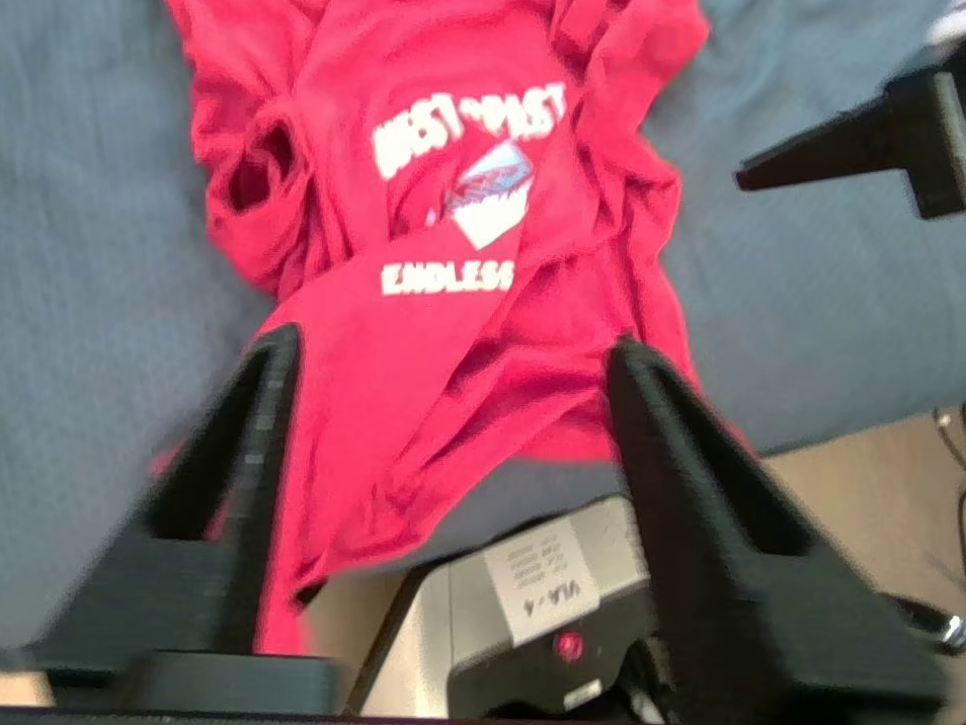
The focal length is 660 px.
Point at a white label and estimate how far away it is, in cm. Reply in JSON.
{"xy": [546, 586], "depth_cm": 66.0}
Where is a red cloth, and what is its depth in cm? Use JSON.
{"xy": [402, 115], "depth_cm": 32.8}
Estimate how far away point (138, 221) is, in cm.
31.7
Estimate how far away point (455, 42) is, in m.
0.35
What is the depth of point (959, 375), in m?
0.43
